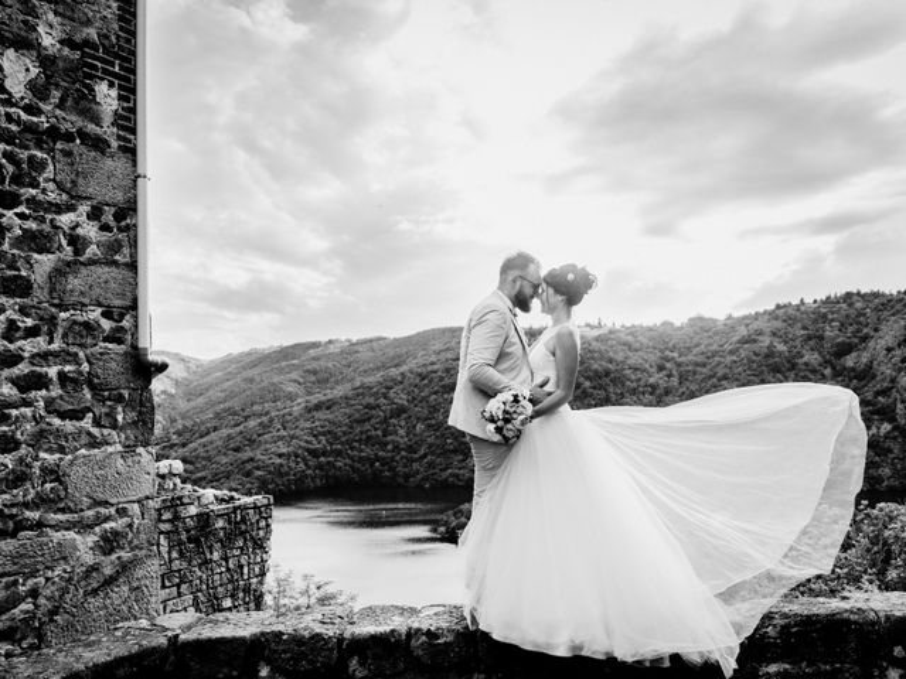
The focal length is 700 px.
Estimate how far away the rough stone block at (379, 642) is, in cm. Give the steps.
Opposite edges: (343, 642), (409, 642)
Real span ≈ 26.3 cm
Apparent span = 409 - 343 = 66 px
Distance = focal length * real span / apparent span = 700 * 26.3 / 66 = 278.9 cm
